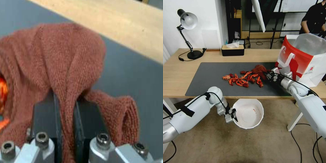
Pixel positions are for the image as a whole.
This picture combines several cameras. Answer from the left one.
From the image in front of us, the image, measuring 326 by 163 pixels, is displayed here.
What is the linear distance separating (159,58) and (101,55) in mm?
214

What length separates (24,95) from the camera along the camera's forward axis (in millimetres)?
141

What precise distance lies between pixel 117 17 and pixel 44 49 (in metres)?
0.317

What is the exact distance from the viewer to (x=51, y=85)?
128 mm

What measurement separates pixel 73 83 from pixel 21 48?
6.4cm

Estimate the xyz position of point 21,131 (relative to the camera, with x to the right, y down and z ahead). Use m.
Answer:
(-0.042, 0.026, 0.114)

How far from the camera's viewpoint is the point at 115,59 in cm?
28.7

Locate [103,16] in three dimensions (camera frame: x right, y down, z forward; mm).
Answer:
(45, -108, 408)

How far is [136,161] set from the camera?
7.2 centimetres

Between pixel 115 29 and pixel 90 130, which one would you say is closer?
pixel 90 130

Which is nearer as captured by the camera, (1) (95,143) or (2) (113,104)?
(1) (95,143)

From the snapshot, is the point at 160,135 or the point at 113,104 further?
the point at 160,135

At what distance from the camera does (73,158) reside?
0.327ft

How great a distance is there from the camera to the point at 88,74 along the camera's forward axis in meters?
0.132

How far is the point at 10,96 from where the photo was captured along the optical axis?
0.481 feet

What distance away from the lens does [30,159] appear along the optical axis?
0.067 meters

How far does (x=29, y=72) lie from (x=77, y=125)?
65mm
